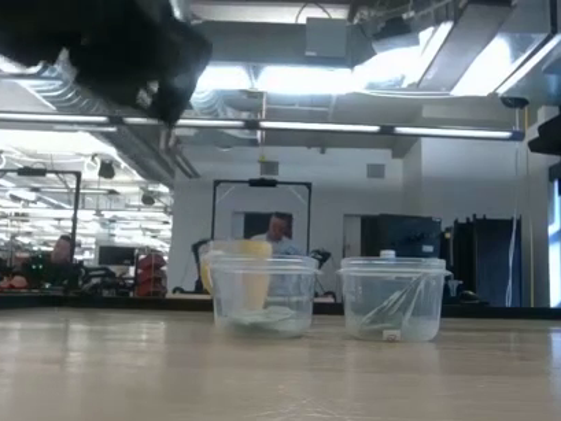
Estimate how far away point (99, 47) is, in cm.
19.7
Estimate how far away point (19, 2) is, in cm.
14.3
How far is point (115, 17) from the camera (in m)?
0.194
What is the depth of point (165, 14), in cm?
21.8
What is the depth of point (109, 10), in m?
0.137
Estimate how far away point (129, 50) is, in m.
0.181
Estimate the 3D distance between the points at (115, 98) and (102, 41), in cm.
2.9
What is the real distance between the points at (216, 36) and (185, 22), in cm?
2.0
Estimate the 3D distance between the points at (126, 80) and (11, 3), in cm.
5.0
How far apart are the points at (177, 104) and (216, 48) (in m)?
0.039
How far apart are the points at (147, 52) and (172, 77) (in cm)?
8.7
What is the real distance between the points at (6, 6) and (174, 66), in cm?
5.4
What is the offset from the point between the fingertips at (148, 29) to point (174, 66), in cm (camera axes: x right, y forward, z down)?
0.5, 1.3, 0.7
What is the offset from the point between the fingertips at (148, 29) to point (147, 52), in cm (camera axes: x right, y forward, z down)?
-0.8, 2.1, -0.1
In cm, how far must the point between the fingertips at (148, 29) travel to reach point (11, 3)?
4.3
